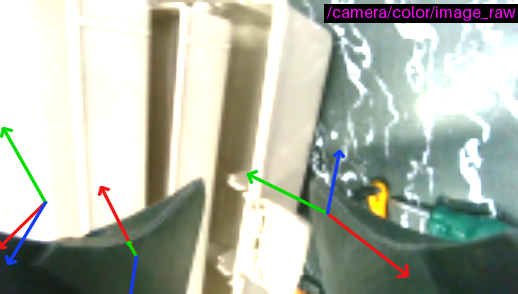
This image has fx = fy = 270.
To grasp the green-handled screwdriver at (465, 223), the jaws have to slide right.
